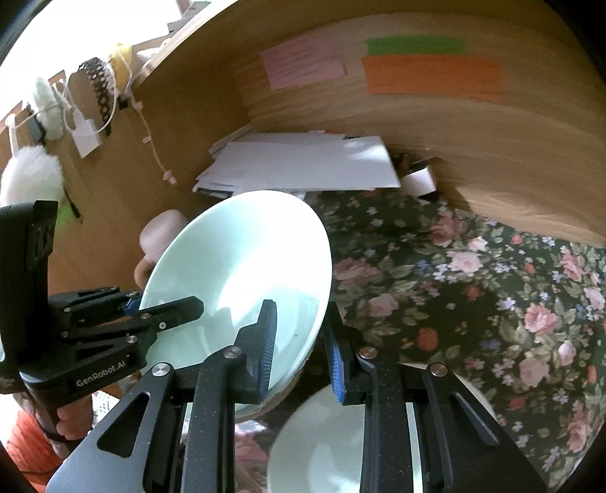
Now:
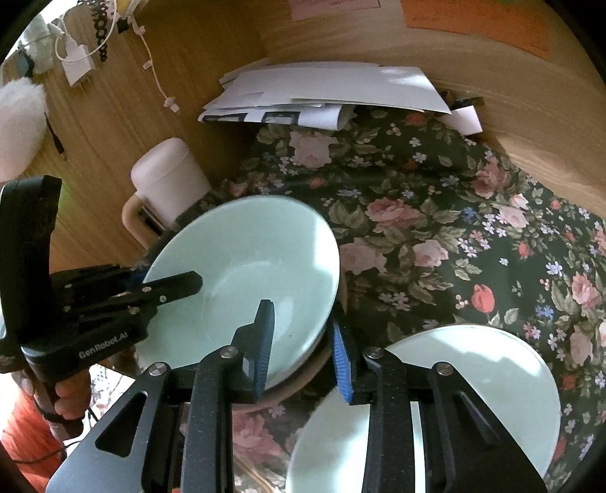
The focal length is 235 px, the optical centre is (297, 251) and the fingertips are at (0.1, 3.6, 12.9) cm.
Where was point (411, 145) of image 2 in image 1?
[369, 213]
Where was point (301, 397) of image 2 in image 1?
[278, 415]
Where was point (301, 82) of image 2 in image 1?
[277, 157]
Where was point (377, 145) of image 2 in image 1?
[340, 215]
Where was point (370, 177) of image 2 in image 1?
[338, 240]
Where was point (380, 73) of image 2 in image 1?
[343, 148]
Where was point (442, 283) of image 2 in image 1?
[391, 329]
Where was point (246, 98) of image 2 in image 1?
[232, 175]
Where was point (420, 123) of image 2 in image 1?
[375, 195]
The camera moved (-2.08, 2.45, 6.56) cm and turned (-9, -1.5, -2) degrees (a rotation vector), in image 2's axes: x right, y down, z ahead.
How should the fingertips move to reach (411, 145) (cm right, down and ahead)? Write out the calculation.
In image 1: (369, 213)
Lens distortion: too large to triangulate
Estimated depth ≈ 21.3 cm
Right of the camera ≈ 12.4 cm
Down from the camera ≈ -11.5 cm
Offset = (right, down, depth) − fingertips = (12.4, -11.5, 21.3) − (0.1, 3.6, 12.9) = (12.3, -15.1, 8.4) cm
Between the fingers? no
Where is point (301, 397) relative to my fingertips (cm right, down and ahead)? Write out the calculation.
In image 1: (278, 415)
Lens distortion: too large to triangulate
Estimated depth ≈ 15.0 cm
Right of the camera ≈ 0.3 cm
Down from the camera ≈ 10.9 cm
Offset = (right, down, depth) − fingertips = (0.3, 10.9, 15.0) − (0.1, 3.6, 12.9) = (0.2, 7.3, 2.1) cm
Between the fingers? no
